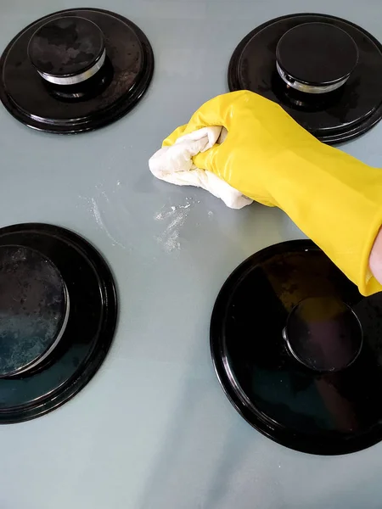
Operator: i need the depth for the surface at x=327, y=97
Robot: 601 mm
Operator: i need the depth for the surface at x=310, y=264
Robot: 555 mm
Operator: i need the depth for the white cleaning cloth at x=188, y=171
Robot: 580 mm
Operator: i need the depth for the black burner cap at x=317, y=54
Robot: 585 mm
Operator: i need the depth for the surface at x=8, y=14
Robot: 678 mm
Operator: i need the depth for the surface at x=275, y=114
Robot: 554 mm
